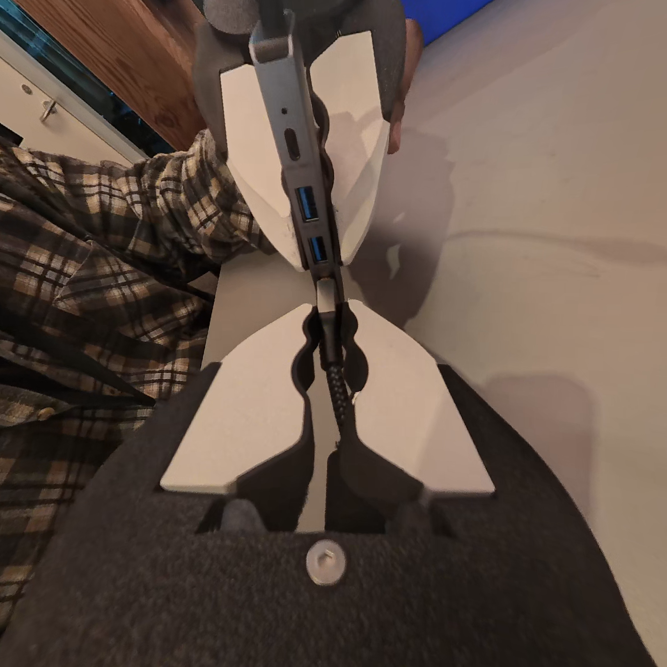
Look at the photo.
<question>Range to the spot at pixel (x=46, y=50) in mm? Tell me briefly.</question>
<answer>Estimated at 2345 millimetres.</answer>
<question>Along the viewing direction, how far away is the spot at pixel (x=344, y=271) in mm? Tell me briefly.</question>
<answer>Looks like 280 millimetres.</answer>
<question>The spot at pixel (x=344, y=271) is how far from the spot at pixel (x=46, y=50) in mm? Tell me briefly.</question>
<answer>Around 3537 millimetres, point to point.</answer>
